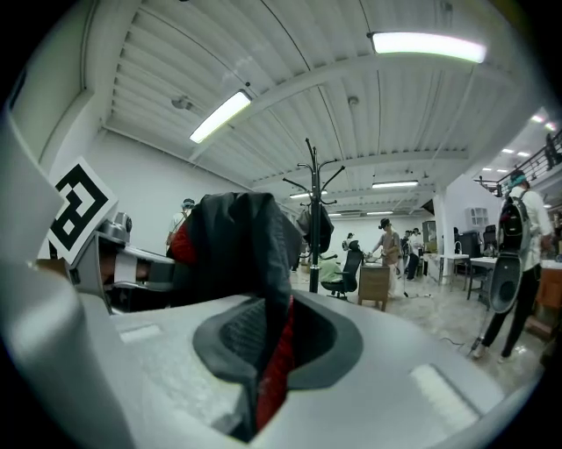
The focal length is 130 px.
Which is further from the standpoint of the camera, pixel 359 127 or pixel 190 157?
pixel 190 157

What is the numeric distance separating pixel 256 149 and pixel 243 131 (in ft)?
1.70

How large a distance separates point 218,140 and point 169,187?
4.530 feet

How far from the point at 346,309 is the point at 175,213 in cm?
321.7

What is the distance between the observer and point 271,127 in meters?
1.89

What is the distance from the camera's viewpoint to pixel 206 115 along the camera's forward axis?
1523mm

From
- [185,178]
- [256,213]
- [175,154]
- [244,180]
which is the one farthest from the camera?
[244,180]

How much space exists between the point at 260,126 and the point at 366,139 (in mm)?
1872

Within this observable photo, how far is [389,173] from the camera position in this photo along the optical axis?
2.69m

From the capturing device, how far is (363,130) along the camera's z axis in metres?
1.71

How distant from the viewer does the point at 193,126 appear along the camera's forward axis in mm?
1697

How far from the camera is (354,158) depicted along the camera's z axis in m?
2.44

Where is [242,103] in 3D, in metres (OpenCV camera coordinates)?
(-0.419, -1.285, 1.106)

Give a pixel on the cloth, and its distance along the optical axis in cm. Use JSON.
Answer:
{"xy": [236, 255], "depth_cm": 10.1}

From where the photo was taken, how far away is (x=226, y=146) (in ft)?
7.67

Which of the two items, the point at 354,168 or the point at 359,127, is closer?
the point at 359,127

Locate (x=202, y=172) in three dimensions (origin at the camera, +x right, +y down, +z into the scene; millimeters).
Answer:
(-1906, -1223, 2789)

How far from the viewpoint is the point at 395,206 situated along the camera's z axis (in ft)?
11.99
